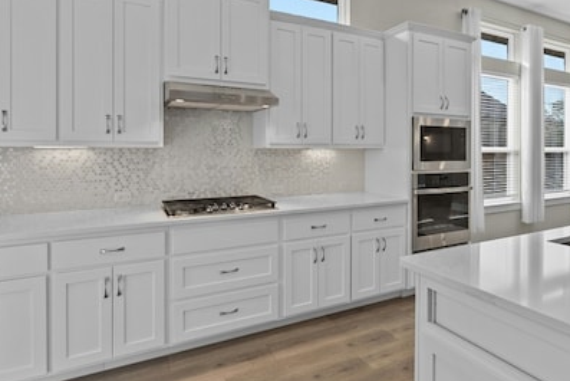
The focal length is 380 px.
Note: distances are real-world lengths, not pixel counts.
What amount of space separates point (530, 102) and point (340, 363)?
4.17m

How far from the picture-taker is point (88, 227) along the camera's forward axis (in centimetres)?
233

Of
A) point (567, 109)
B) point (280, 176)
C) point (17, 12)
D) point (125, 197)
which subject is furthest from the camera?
point (567, 109)

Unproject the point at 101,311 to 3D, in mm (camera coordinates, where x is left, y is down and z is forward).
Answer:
(1077, 700, 2433)

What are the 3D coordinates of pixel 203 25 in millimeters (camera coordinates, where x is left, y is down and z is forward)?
(584, -1203, 2698)

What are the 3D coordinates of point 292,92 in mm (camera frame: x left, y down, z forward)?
(-71, -836, 3159)

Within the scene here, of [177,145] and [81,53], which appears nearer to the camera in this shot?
[81,53]

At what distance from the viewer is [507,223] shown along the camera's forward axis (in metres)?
4.85

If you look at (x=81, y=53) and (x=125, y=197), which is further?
(x=125, y=197)

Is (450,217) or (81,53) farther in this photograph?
(450,217)

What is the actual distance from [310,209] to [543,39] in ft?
14.5

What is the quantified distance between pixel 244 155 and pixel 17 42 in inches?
67.5

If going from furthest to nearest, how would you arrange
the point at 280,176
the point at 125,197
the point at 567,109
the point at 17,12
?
1. the point at 567,109
2. the point at 280,176
3. the point at 125,197
4. the point at 17,12

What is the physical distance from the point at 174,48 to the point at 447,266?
2262 mm

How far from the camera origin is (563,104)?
5387 mm

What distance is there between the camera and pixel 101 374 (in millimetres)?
2543

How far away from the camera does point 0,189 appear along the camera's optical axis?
8.67 ft

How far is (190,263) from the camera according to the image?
2627mm

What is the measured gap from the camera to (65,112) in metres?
2.46

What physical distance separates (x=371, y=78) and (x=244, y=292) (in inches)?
86.8

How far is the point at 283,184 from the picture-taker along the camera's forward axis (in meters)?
3.56

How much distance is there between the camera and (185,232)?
8.51 ft

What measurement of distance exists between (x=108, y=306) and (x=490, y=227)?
4304 millimetres
